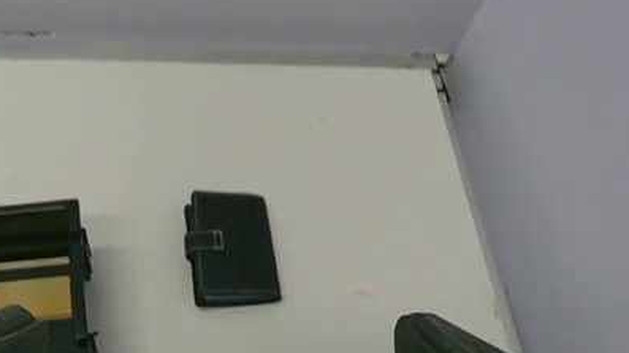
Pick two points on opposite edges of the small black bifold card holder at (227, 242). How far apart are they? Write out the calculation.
Real span ≈ 8.0 cm
Edges: (185, 254), (271, 241)
Span in the image = sqrt((271 - 185)^2 + (254 - 241)^2) = 87 px
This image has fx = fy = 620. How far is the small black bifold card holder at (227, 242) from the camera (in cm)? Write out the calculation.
Distance = focal length * real span / span in the image = 620 * 8.0 / 87 = 57.0 cm
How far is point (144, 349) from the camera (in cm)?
52.4
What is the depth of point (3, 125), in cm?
62.6
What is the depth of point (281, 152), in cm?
64.3
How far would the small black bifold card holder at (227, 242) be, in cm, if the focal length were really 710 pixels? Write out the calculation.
Distance = focal length * real span / span in the image = 710 * 8.0 / 87 = 65.3 cm
